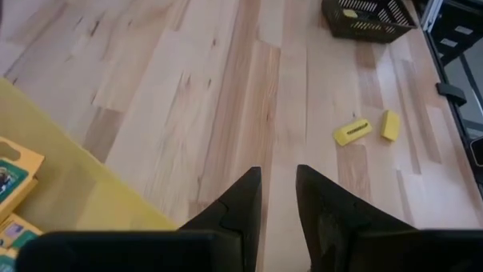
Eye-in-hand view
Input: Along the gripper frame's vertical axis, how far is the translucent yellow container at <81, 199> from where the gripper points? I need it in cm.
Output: 9 centimeters down
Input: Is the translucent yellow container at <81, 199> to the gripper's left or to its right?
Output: Left
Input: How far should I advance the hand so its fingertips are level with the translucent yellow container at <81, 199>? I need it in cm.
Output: 11 centimeters
